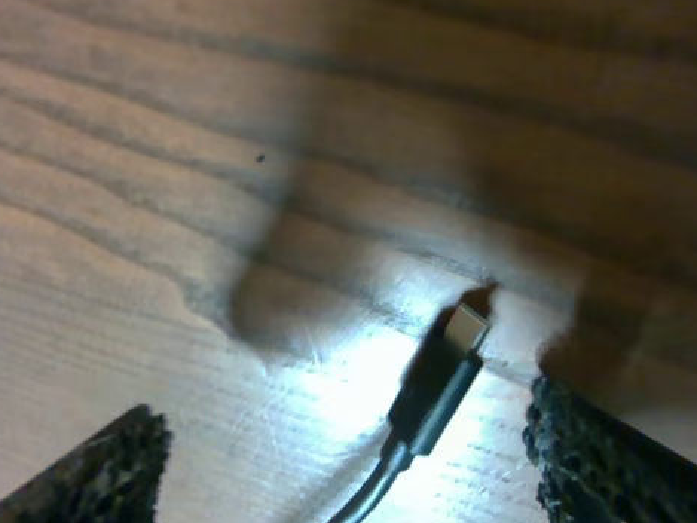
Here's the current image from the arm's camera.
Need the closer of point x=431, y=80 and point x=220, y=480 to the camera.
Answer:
point x=431, y=80
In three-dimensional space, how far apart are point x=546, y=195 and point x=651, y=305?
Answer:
2.6cm
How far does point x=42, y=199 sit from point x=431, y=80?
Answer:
9.4cm
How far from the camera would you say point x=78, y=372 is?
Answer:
13.2cm
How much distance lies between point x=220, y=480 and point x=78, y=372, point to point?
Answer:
5.0cm
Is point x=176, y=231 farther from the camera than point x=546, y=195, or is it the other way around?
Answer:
point x=176, y=231
